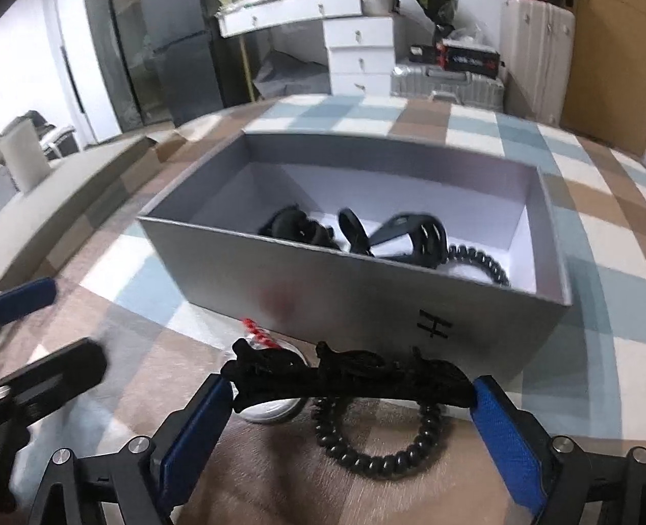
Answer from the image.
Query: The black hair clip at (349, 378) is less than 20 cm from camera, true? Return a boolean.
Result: true
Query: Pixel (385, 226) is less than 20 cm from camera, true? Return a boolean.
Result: true
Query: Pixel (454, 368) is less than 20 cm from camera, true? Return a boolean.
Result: true
